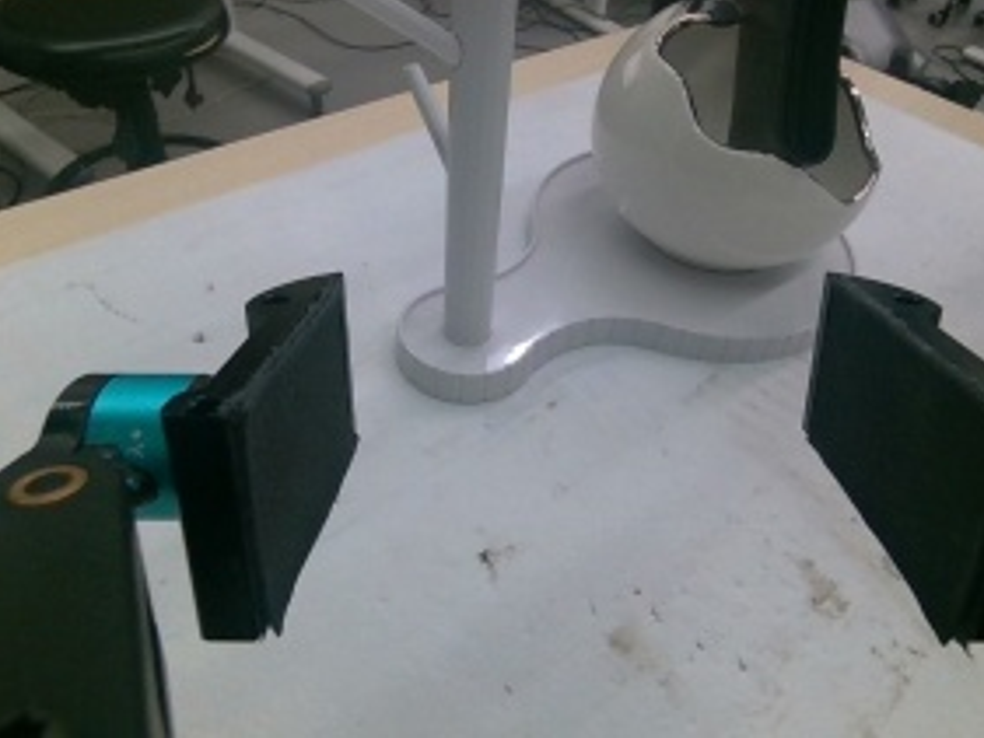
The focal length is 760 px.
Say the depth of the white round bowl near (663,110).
Looks like 0.312 m.
